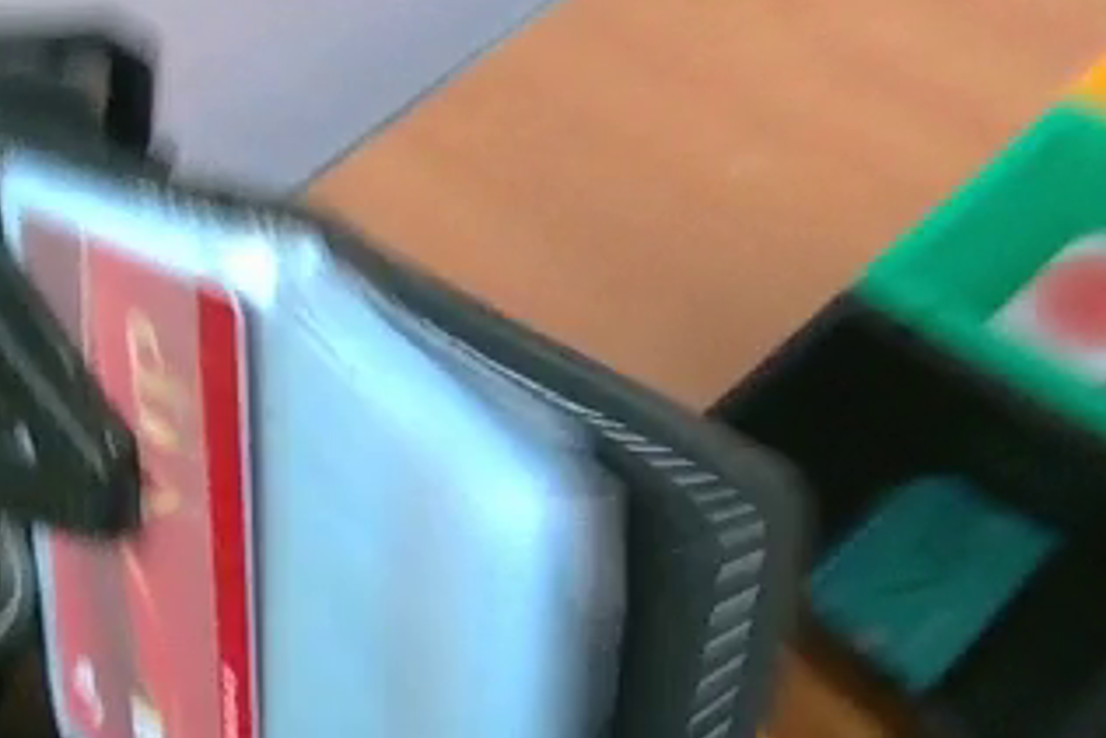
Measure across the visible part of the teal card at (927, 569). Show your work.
Actual span ≈ 6.5 cm
Edges: (864, 515), (992, 624)
Span in the image = √((992 - 864)² + (624 - 515)²) = 168 px
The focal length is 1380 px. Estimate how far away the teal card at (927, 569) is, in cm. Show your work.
Depth = focal length · actual span / span in the image = 1380 · 6.5 / 168 = 53.4 cm
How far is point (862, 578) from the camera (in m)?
0.52
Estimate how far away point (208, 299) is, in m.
0.16
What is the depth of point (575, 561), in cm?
10.7
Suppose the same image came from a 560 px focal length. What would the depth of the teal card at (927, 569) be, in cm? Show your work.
Depth = focal length · actual span / span in the image = 560 · 6.5 / 168 = 21.7 cm
